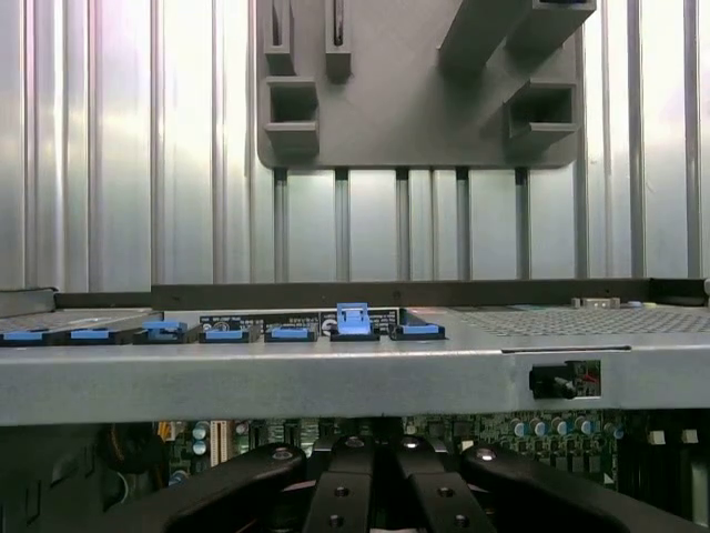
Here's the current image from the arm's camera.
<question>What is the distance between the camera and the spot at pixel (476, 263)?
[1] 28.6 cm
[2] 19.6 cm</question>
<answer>1</answer>
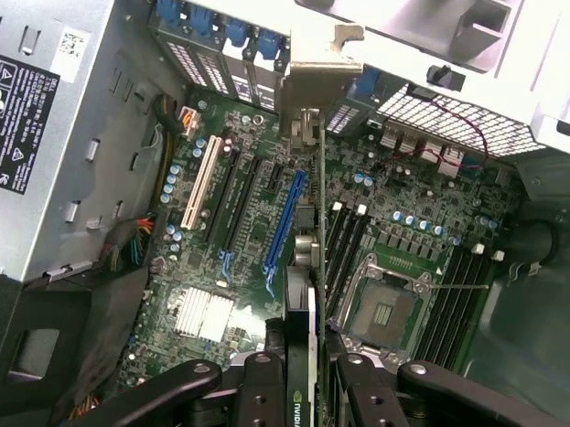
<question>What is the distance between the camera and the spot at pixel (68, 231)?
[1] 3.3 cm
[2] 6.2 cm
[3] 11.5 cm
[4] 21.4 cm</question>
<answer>4</answer>
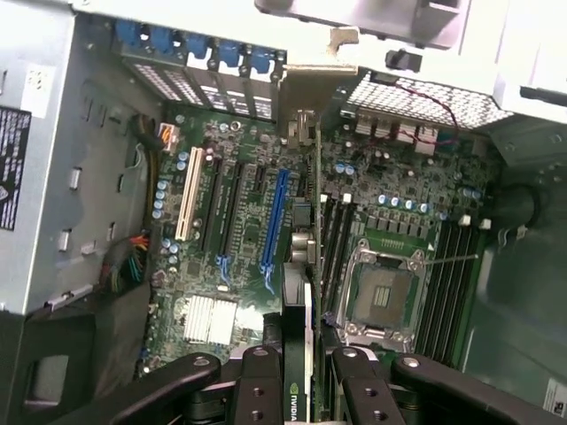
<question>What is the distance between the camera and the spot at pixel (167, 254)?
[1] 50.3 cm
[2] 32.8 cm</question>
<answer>2</answer>
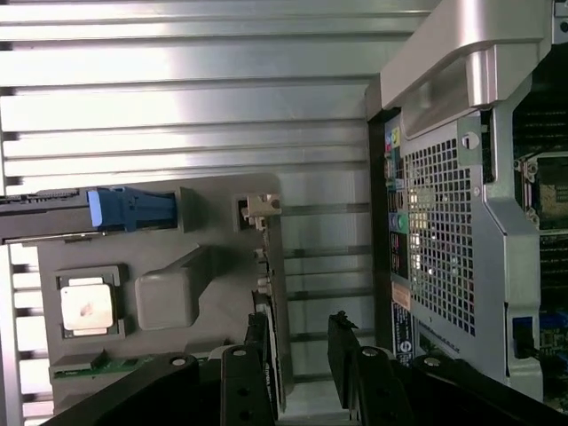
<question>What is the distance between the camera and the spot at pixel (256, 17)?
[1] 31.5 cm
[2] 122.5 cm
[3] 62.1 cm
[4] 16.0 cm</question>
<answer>1</answer>
